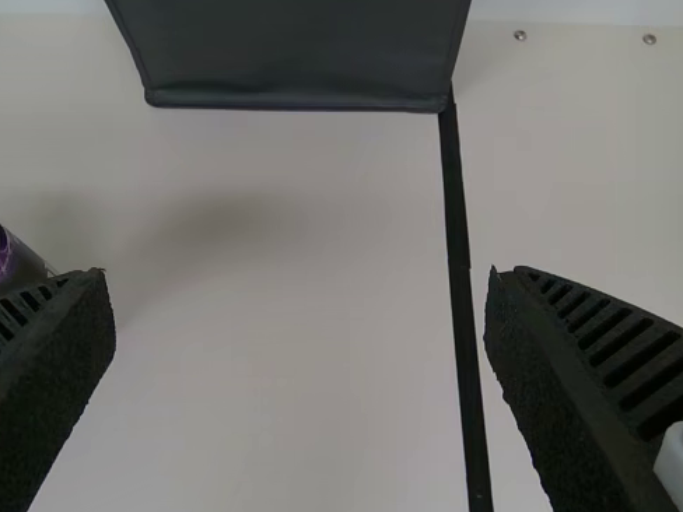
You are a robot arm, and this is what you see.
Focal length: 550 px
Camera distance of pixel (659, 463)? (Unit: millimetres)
Somewhere near 65 mm.

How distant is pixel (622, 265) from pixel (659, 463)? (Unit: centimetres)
It's about 46.0 cm.

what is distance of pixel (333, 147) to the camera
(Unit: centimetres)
52.2 cm, roughly.

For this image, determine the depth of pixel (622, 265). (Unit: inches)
Around 18.8 in.

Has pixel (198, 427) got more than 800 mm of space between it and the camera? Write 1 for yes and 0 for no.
0

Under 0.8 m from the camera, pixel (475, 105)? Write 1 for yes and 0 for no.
1

